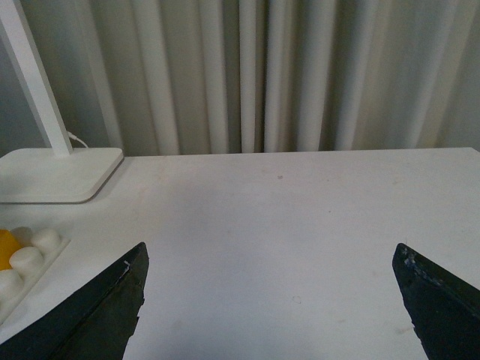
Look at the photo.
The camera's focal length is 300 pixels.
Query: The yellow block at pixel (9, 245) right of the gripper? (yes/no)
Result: no
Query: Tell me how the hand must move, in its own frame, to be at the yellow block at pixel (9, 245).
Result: left: 24.6 cm, then down: 13.8 cm, then forward: 15.4 cm
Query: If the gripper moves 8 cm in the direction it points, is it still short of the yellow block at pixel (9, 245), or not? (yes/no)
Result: yes
